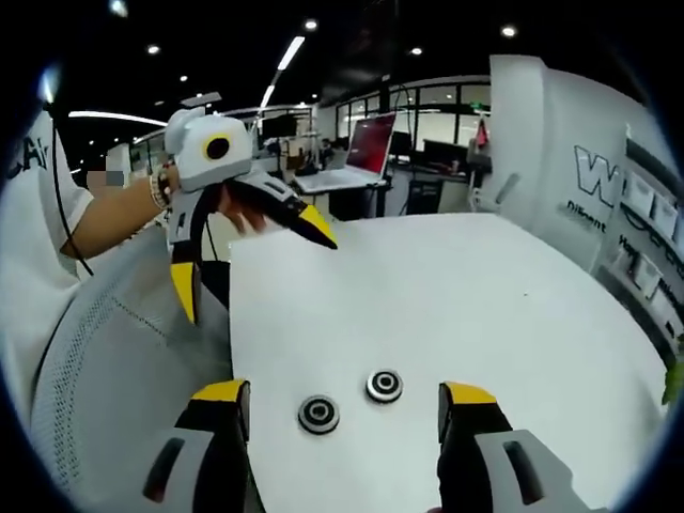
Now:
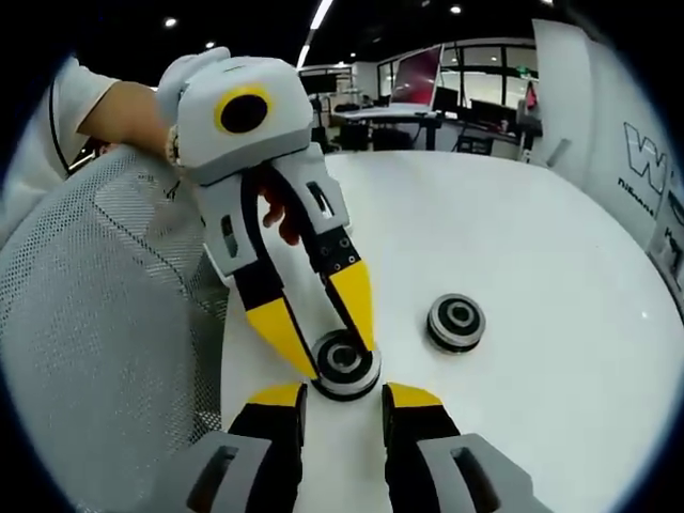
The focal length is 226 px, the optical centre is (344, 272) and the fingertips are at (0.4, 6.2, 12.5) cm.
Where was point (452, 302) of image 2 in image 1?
[381, 373]
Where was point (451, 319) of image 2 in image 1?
[379, 385]
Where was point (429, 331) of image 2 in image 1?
[366, 391]
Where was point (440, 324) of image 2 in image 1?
[372, 387]
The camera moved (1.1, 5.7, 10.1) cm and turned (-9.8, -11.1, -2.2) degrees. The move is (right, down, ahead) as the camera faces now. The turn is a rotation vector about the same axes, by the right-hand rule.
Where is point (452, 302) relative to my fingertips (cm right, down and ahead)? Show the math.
In image 1: (381, 373)
Lens distortion: too large to triangulate
Depth ≈ 14.4 cm
Right of the camera ≈ 7.5 cm
Down from the camera ≈ 2.1 cm
From the fingertips = (right, down, depth) - fingertips = (7.5, 2.1, 14.4) - (0.4, 6.2, 12.5) = (7.1, -4.1, 1.9) cm
Between the fingers? no
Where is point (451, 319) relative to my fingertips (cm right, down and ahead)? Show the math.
In image 1: (379, 385)
Lens distortion: too large to triangulate
Depth ≈ 13.3 cm
Right of the camera ≈ 6.9 cm
Down from the camera ≈ 3.0 cm
From the fingertips = (right, down, depth) - fingertips = (6.9, 3.0, 13.3) - (0.4, 6.2, 12.5) = (6.5, -3.2, 0.8) cm
Between the fingers? no
